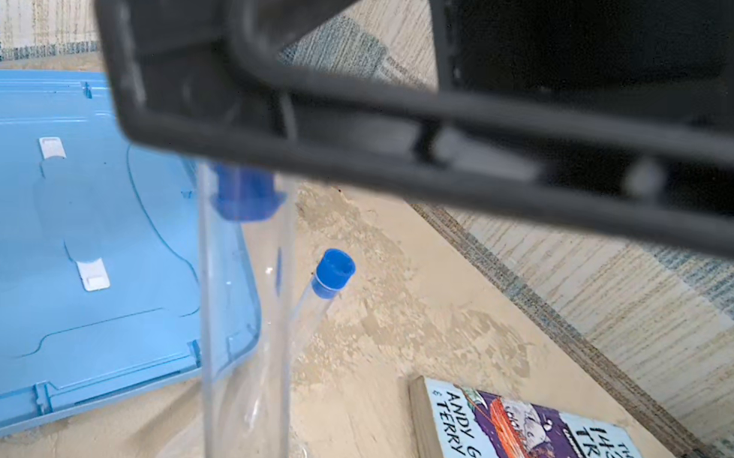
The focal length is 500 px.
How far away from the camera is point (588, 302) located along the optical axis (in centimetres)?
60.1

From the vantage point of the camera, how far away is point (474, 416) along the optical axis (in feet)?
1.363

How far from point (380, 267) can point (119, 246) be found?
0.252 metres

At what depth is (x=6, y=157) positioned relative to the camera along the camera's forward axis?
1.223 ft

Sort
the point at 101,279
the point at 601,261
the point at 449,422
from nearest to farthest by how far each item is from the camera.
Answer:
the point at 101,279, the point at 449,422, the point at 601,261

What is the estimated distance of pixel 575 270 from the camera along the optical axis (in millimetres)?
599

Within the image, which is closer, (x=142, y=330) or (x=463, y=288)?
(x=142, y=330)

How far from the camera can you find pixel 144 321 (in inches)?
13.49

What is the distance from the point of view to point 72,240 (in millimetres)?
353

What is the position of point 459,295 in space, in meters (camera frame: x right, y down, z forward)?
(0.087, 0.063, 0.546)

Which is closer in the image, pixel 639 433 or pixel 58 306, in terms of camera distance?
pixel 58 306

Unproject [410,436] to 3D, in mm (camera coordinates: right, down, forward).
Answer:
(29, 149, 401)

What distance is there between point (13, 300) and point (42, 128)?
0.600 feet

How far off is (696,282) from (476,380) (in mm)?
225

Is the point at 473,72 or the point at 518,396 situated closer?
the point at 473,72

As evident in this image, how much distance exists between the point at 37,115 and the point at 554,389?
1.773 feet

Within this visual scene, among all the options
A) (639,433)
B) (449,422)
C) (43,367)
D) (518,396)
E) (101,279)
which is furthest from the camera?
(639,433)

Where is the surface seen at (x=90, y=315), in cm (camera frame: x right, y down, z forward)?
(-19.5, 5.8, 32.3)

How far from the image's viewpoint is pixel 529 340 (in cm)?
54.9

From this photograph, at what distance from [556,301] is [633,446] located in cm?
16.8

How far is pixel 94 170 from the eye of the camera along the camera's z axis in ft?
1.347

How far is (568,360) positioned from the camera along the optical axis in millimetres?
556

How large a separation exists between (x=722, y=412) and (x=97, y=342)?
0.574m
